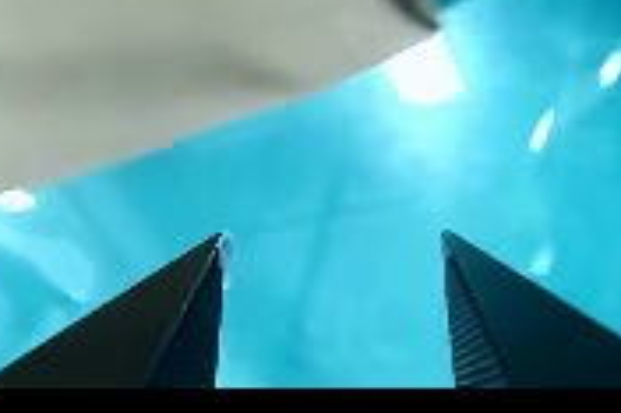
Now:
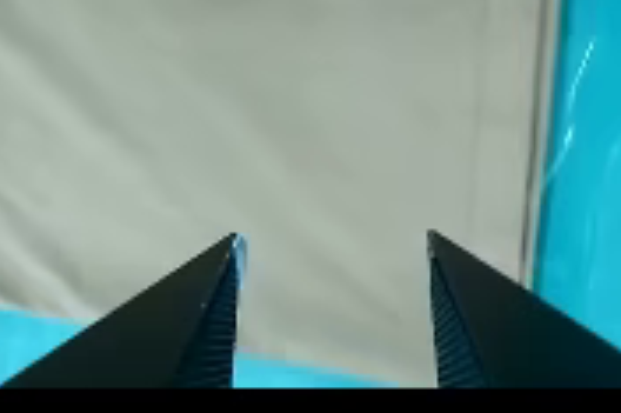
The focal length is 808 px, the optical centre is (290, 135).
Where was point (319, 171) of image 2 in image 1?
[54, 17]
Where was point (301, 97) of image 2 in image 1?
out of view
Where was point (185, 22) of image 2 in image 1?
out of view
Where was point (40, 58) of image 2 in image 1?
out of view
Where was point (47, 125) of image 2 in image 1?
out of view
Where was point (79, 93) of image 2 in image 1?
out of view
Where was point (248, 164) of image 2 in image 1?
out of view
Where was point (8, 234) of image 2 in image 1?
out of view
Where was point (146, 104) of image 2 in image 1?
out of view
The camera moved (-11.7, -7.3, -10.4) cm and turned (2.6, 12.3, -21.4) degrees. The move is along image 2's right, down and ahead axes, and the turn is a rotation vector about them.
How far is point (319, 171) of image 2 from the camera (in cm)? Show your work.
In image 1: (54, 17)
Lens distortion: small
Without the rotation = (54, 17) rotated by (-2.6, -12.3, 21.4) degrees = (-83, -72)
Parallax in x = -83 - 319 = -402 px
Pixels from centre = -83 - 290 = -373 px
Depth = (focal length · move right - pixels from centre · move ahead) / parallax = (808 · (-11.7) - (-373) · (-10.4)) / (-402) = (-9453.6 - 3879.2) / (-402) = -13332.8 / (-402) = 33.2 cm
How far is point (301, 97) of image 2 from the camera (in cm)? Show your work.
In image 1: out of view, so can't triangulate
Estimated depth ≈ 32.2 cm
